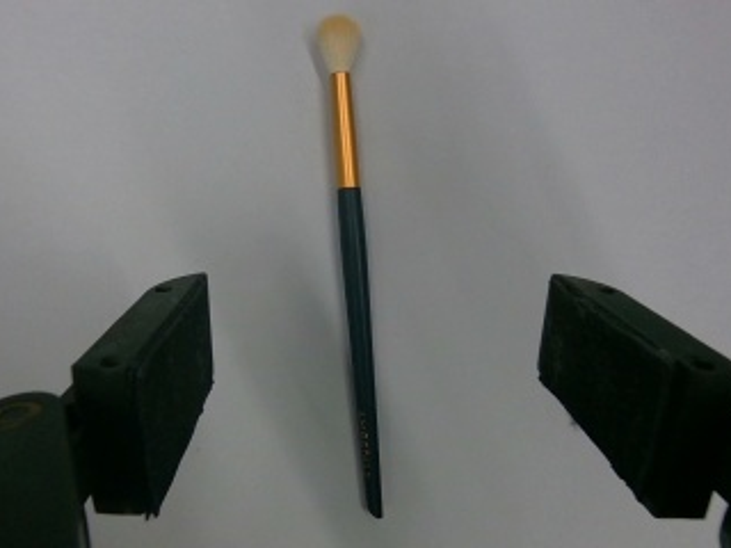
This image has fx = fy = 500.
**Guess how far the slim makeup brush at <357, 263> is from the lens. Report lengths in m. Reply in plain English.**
The distance from the camera to the slim makeup brush at <357, 263> is 0.151 m.

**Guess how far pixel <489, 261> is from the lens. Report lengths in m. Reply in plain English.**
The distance from the camera to pixel <489, 261> is 0.168 m.

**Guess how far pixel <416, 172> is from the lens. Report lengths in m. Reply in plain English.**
The distance from the camera to pixel <416, 172> is 0.160 m.

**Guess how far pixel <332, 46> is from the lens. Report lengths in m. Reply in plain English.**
The distance from the camera to pixel <332, 46> is 0.148 m.

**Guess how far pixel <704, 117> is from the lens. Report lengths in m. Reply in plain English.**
The distance from the camera to pixel <704, 117> is 0.183 m.

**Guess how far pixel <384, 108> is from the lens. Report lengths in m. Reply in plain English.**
The distance from the camera to pixel <384, 108> is 0.157 m.

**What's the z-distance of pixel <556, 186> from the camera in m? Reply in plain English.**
The camera is separated from pixel <556, 186> by 0.172 m.

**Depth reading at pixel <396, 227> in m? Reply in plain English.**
From the lens, pixel <396, 227> is about 0.160 m away.

